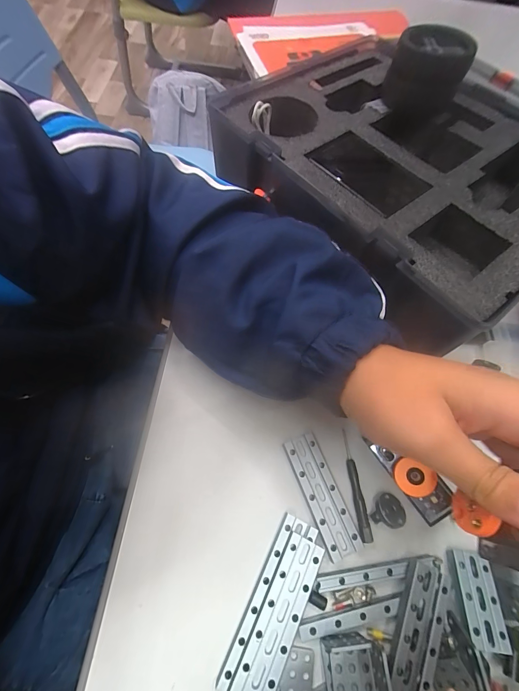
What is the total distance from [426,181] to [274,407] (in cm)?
22.2

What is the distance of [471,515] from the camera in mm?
142

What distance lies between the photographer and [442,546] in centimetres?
21.0

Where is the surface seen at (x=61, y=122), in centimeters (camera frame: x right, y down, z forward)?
(-12.0, -13.6, 18.6)

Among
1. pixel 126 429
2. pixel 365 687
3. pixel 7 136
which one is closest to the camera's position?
pixel 7 136

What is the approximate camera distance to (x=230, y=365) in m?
0.212

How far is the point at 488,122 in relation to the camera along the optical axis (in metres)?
0.290

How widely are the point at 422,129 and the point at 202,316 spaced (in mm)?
283

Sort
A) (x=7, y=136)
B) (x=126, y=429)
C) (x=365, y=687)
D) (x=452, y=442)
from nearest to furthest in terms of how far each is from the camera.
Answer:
(x=452, y=442) → (x=7, y=136) → (x=365, y=687) → (x=126, y=429)

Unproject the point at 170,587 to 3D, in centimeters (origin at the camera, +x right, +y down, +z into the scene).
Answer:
(-5.6, 15.3, 19.4)

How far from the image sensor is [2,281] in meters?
0.179

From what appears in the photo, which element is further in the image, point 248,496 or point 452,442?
point 248,496

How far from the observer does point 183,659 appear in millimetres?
179

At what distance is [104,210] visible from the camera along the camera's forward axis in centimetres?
19.4

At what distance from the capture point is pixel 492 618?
0.608 feet

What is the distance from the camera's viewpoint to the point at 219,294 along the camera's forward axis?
197mm

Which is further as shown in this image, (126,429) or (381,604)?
(126,429)

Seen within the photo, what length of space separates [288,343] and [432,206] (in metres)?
0.171

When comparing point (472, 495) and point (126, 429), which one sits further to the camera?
point (126, 429)

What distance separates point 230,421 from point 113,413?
7.77 inches

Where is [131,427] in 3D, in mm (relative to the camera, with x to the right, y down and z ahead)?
(-157, 100, 375)

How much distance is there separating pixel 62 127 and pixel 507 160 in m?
0.373

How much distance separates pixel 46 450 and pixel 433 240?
1.254ft
